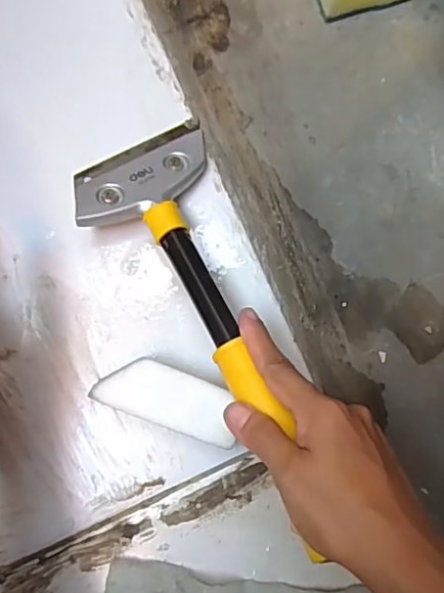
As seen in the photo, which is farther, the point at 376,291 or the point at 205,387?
the point at 376,291

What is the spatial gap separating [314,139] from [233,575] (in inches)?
12.39

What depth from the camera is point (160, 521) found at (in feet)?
1.21

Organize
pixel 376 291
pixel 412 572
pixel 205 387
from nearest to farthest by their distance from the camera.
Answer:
pixel 412 572, pixel 205 387, pixel 376 291

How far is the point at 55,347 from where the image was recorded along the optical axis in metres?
0.38

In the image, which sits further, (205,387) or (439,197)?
(439,197)

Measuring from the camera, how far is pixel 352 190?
40.6 centimetres

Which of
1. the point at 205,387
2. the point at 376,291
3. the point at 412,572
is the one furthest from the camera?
the point at 376,291

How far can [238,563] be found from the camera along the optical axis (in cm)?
36.6

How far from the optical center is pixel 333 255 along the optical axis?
0.40 m

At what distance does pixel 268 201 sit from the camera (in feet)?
1.33

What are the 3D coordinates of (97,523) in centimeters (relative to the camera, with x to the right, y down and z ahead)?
(-8.2, 15.1, 36.6)

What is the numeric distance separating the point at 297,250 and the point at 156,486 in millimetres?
192

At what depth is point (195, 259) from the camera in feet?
1.18

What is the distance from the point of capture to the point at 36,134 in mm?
399

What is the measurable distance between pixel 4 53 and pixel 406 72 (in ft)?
0.94

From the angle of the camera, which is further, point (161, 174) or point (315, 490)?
point (161, 174)

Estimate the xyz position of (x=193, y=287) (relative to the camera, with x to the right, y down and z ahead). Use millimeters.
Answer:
(-17, -5, 352)

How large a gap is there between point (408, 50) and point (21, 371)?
14.33 inches

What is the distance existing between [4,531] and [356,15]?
0.44 m

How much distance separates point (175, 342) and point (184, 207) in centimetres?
9.5

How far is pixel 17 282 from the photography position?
38.6 centimetres

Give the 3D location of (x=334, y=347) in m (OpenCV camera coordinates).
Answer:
(0.082, 0.037, 0.391)
